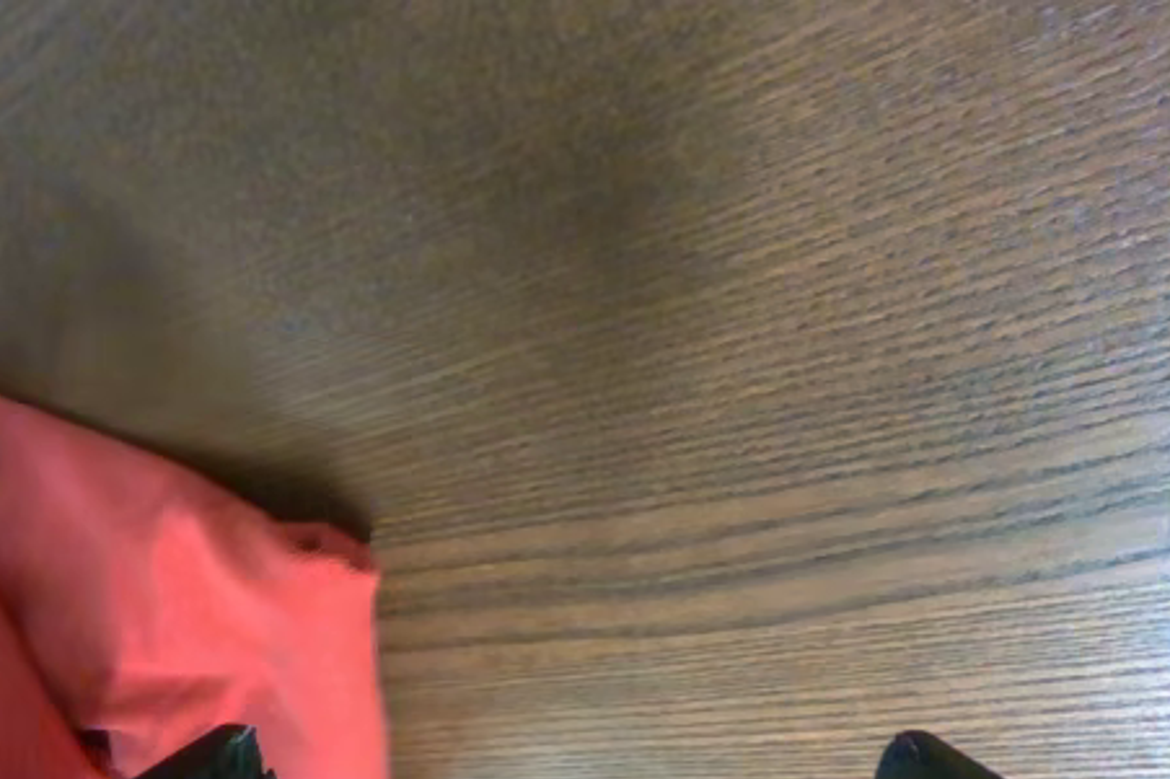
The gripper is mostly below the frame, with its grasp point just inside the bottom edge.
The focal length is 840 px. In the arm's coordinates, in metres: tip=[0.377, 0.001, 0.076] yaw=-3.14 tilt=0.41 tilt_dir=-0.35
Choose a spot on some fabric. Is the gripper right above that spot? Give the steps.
Fabric: at (34, 609)
Going straight down, the gripper lands at: (730, 524)
Offset right in the picture ≈ -0.173 m
Offset up in the picture ≈ -0.039 m
Picture right, in the arm's axes = (cos(yaw), sin(yaw)) = (cos(-3.14), sin(-3.14)) = (-1.000, -0.002)
Picture up, in the arm's axes = (-sin(yaw), cos(yaw)) = (0.002, -1.000)
Move = offset right × picture right + offset up × picture up = -0.173 × (-1.000, -0.002) + (-0.039) × (0.002, -1.000) = (0.173, 0.039) m
Target = tip + move = (0.377, 0.001) + (0.173, 0.039) = (0.550, 0.040) m
Length of the move = √(0.173² + 0.039²) = 0.177 m
Lined up (within 0.02 m)? 0.177 ≥ 0.02, so no
